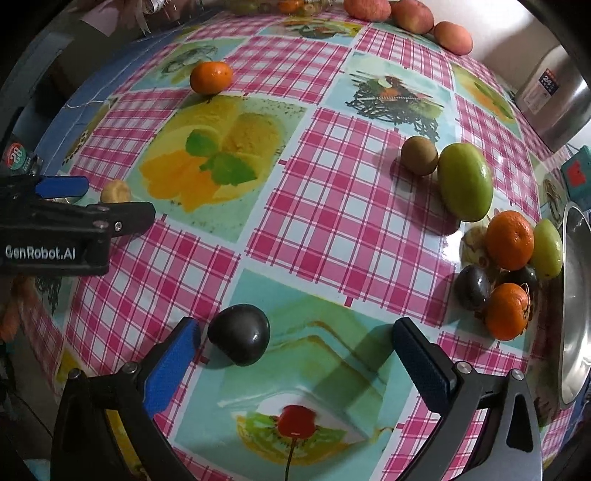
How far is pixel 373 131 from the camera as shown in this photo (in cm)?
13.9

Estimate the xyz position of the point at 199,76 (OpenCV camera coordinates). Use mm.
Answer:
(-75, -140, 126)

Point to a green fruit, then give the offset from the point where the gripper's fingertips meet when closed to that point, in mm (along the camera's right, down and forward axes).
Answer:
(465, 181), offset (96, -78, -33)

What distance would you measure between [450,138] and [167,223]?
0.225 metres

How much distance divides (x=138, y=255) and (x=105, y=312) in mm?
49

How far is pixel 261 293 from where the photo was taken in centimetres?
11.4

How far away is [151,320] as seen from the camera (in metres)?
0.110

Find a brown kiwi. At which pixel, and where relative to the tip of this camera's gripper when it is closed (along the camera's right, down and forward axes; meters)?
[419,155], offset (0.075, -0.096, -0.016)

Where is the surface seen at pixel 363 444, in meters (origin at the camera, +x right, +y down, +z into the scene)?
(0.039, 0.107, 0.090)

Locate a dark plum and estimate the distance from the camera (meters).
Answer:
[239,340], 0.089 meters

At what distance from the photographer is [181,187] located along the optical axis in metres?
0.131

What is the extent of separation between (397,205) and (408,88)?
0.139m

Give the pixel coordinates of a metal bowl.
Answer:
(572, 333)

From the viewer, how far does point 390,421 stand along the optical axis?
93 millimetres

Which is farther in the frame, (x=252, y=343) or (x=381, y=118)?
(x=381, y=118)

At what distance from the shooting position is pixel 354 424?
0.309 ft

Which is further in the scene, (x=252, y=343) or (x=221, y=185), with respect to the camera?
(x=221, y=185)

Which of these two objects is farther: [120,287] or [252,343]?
[120,287]

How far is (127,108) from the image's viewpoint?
0.521 ft

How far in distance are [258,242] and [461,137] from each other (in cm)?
19.4

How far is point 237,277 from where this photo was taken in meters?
0.117
